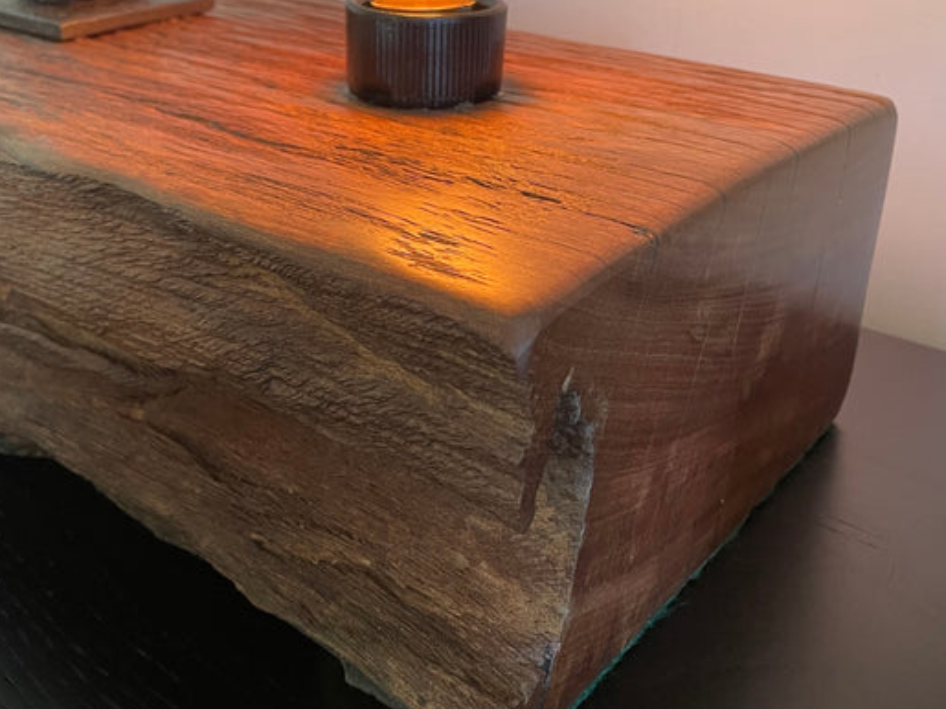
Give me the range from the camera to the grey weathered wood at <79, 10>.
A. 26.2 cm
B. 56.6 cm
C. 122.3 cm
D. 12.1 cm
B
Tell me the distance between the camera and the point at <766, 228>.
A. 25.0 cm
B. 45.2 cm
B
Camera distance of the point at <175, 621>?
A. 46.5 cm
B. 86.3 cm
A
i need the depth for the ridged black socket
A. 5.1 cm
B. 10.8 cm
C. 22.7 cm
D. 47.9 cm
D
